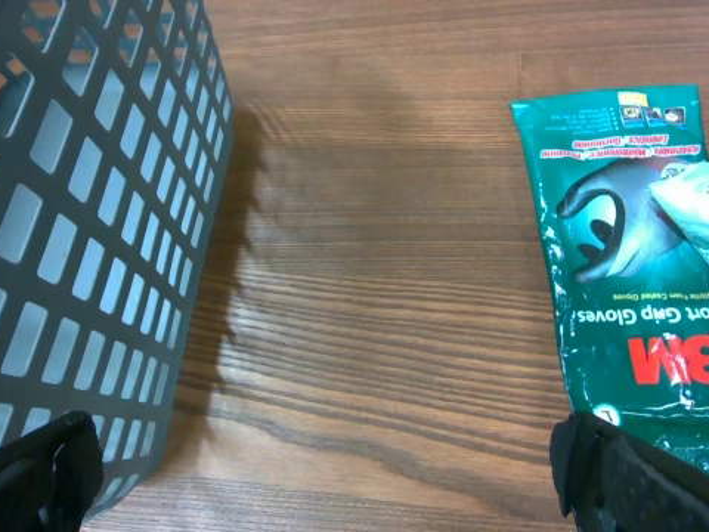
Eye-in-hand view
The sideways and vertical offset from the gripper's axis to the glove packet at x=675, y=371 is 0.22 metres right and 0.12 metres down.
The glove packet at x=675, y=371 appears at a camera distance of 0.30 metres.
